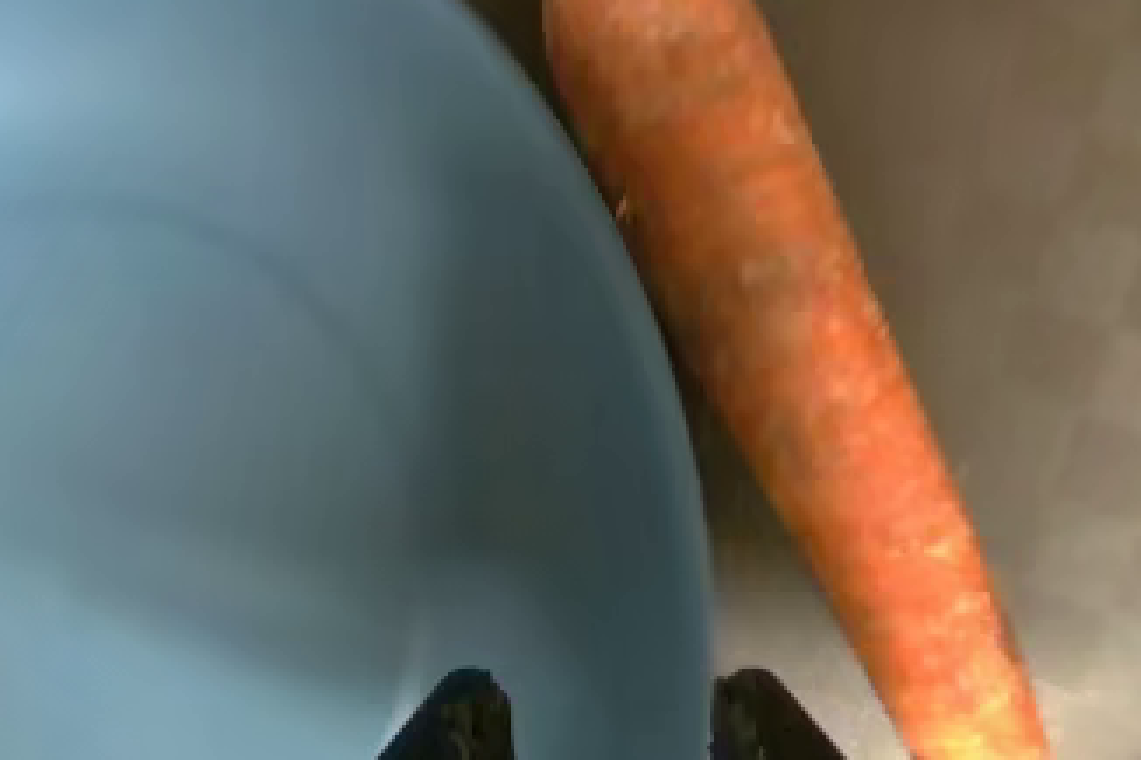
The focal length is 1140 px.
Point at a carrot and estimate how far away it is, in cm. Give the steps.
Pixel: (663, 47)
Endpoints: (735, 437), (900, 369)
Span in the image = sqrt((900 - 735)^2 + (437 - 369)^2) = 178 px
Real span: about 2.2 cm
Depth = focal length * real span / span in the image = 1140 * 2.2 / 178 = 14.1 cm
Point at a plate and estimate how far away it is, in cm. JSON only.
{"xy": [78, 411], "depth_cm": 14.8}
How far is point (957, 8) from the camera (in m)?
0.160
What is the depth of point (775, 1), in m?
0.164
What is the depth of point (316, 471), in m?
0.144
